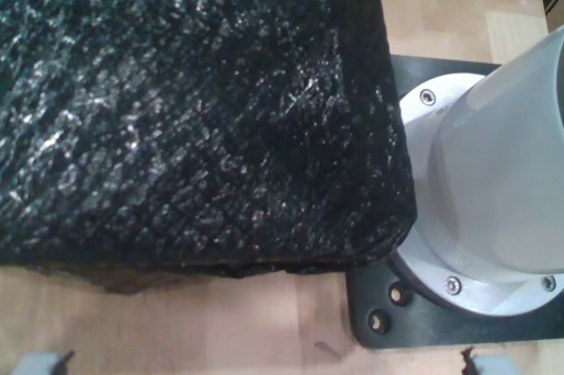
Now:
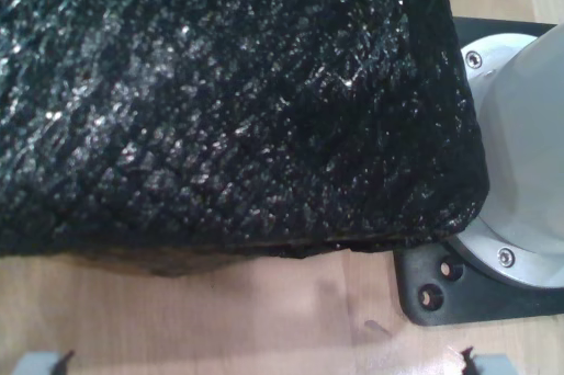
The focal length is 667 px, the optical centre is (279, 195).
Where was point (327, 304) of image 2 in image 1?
[278, 325]
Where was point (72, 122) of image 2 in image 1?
[18, 146]
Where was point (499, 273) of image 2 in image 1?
[446, 300]
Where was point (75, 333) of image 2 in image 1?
[31, 345]
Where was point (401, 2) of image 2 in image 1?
[335, 45]
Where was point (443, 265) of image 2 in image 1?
[394, 291]
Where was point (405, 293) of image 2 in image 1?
[356, 317]
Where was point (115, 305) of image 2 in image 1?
[72, 320]
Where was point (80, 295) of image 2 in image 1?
[39, 309]
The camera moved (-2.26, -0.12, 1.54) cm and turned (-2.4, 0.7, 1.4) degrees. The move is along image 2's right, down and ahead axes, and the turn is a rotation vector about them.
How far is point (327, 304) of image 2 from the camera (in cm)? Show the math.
In image 1: (278, 325)
Lens distortion: small
Without the rotation = (278, 325) rotated by (2.4, -0.7, -1.4) degrees = (273, 296)
Shift in x = 273 - 327 = -54 px
Pixels from centre = 273 - 279 = -6 px
Depth = (focal length * move right - pixels from centre * move ahead) / shift = (667 * (-2.26) - (-6) * 1.54) / (-54) = (-1507.42 - (-9.24)) / (-54) = -1498.18 / (-54) = 27.7 cm
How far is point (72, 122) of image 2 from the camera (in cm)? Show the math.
In image 1: (18, 146)
Lens distortion: small
Without the rotation = (18, 146) rotated by (2.4, -0.7, -1.4) degrees = (6, 124)
Shift in x = 6 - 72 = -66 px
Pixels from centre = 6 - 279 = -273 px
Depth = (focal length * move right - pixels from centre * move ahead) / shift = (667 * (-2.26) - (-273) * 1.54) / (-66) = (-1507.42 - (-420.42)) / (-66) = -1087 / (-66) = 16.5 cm
